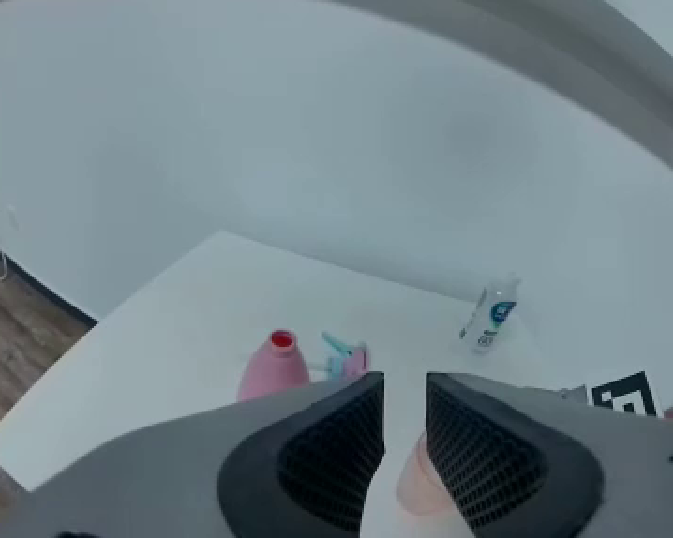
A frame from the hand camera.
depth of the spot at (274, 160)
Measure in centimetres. around 65cm
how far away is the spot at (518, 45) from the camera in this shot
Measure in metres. around 0.41m
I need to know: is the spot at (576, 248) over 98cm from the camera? no
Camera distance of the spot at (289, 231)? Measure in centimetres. around 73cm
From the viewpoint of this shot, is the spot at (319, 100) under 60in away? yes
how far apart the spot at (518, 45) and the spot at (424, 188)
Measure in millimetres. around 395mm
